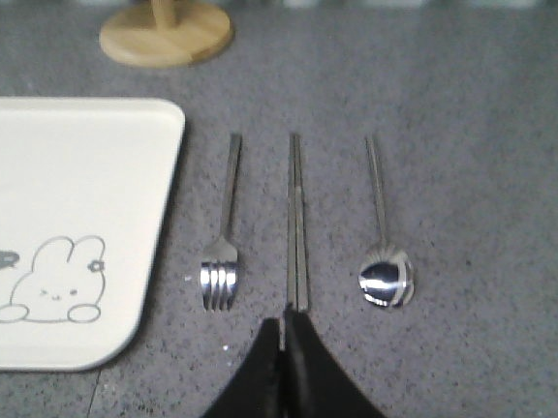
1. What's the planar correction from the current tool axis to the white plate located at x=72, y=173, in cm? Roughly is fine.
Shift 17 centimeters to the left and 3 centimeters down.
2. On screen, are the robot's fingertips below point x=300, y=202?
Yes.
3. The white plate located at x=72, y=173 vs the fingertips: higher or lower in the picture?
In the picture, the white plate located at x=72, y=173 appears higher than the fingertips.
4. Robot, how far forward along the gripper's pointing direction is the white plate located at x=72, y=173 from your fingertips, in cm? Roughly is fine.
Roughly 28 centimeters.
